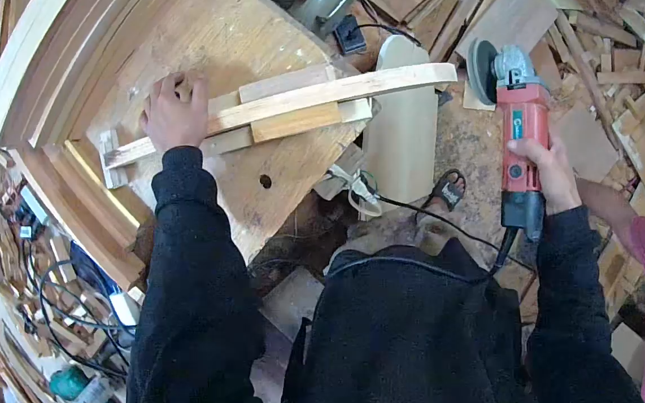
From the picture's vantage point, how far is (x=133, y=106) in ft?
1.606

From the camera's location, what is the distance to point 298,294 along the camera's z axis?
3.278 ft

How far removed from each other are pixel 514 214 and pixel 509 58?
200 millimetres

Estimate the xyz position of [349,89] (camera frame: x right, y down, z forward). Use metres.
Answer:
(0.030, -0.132, 0.397)

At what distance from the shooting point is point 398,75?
386 mm

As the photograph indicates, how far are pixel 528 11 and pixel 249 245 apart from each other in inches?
45.64

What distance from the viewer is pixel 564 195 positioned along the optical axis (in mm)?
327

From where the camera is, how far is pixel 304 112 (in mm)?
418

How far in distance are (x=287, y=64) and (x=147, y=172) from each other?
0.276 metres

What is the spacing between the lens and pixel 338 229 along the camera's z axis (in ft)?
4.114

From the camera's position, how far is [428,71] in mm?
387

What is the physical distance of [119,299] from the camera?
19.84 inches

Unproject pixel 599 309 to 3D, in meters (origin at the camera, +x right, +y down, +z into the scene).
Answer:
(0.314, 0.128, 0.292)

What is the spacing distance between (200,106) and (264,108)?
0.085 m

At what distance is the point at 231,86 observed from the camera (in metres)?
0.459

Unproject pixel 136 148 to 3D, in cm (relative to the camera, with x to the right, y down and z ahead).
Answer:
(-28.4, -7.8, 46.6)
